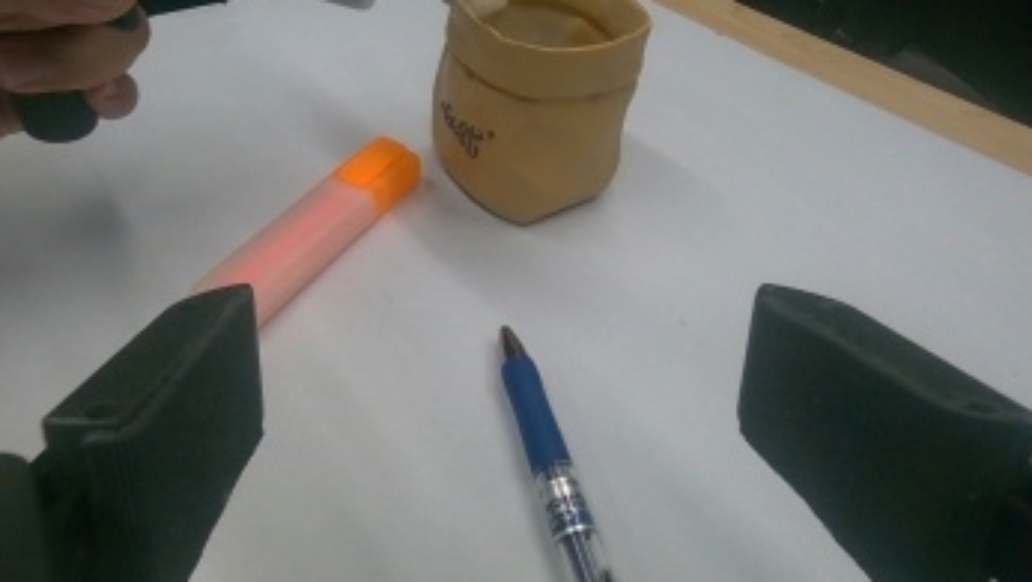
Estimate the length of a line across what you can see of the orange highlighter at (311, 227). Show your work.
Physical span ≈ 2.6 cm
Opposite edges: (293, 207), (338, 256)
Span in the image = sqrt((338 - 293)^2 + (256 - 207)^2) = 67 px
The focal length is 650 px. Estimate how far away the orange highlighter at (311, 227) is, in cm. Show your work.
Depth = focal length * physical span / span in the image = 650 * 2.6 / 67 = 25.2 cm
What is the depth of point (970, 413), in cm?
6.4
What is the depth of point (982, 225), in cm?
28.1
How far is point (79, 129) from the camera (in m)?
0.221
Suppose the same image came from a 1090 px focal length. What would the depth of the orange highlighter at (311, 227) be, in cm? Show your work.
Depth = focal length * physical span / span in the image = 1090 * 2.6 / 67 = 42.3 cm
